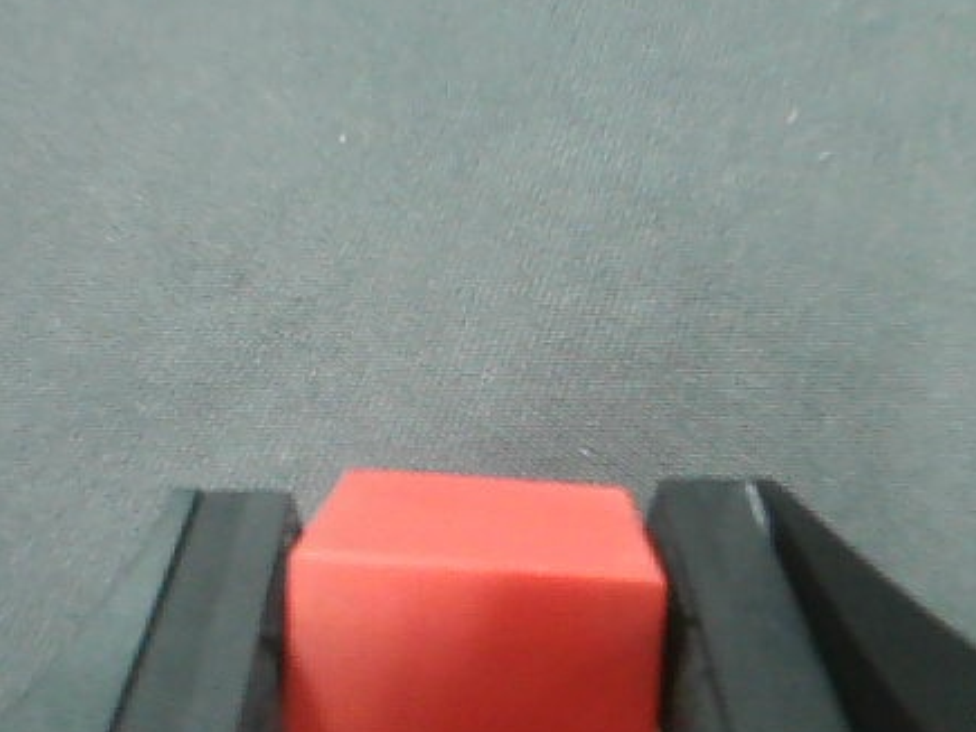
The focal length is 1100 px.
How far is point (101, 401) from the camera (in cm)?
31.0
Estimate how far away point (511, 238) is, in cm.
33.2
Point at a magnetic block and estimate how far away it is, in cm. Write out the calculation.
Position in the image: (477, 618)
Edges: (287, 650), (659, 655)
Size in pixels = √((659 - 287)² + (655 - 650)²) = 372 px
Physical size ≈ 3.2 cm
Depth = focal length × physical size / size in pixels = 1100 × 3.2 / 372 = 9.5 cm
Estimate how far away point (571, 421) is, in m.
0.303
